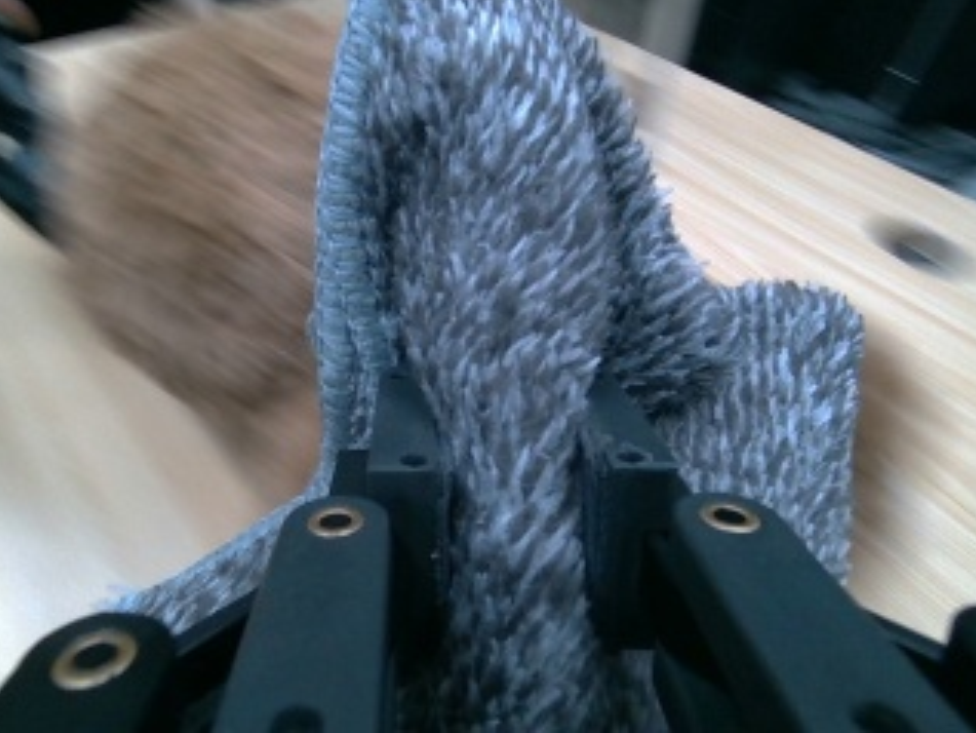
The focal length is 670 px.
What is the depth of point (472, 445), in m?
0.086
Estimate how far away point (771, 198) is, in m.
0.436
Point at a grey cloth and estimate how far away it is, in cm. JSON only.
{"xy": [509, 275], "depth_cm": 9.3}
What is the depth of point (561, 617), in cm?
7.8
